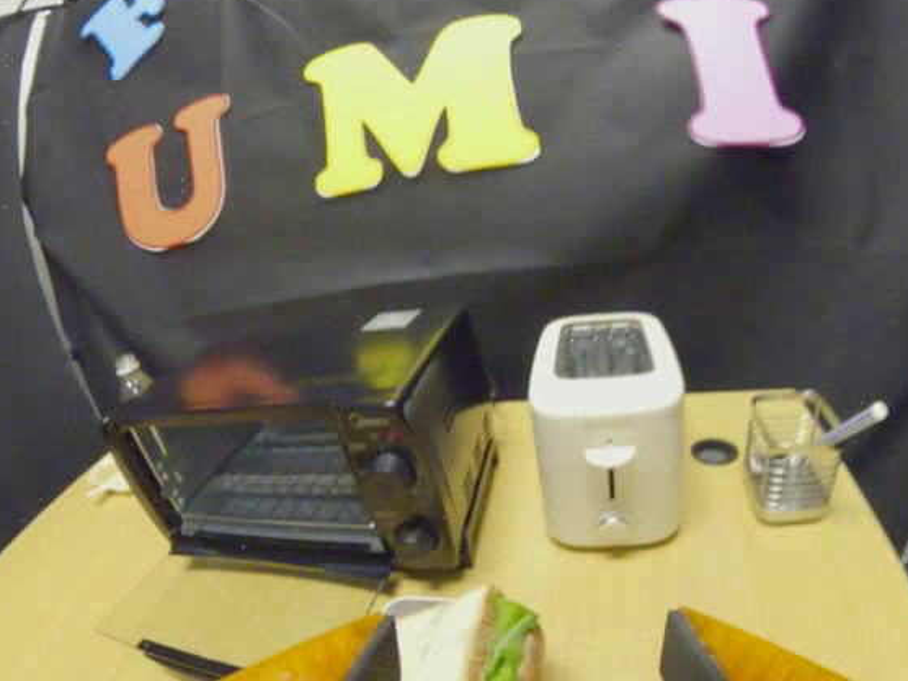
Input: From the camera, how far is the white toaster @ [598, 469]? Reply in plain English.
Output: Approximately 0.415 m.
Input: Would a 0.2 m slot accommodate the white toaster @ [598, 469] widthwise? Write 1 for yes and 0 for no.
Output: 1
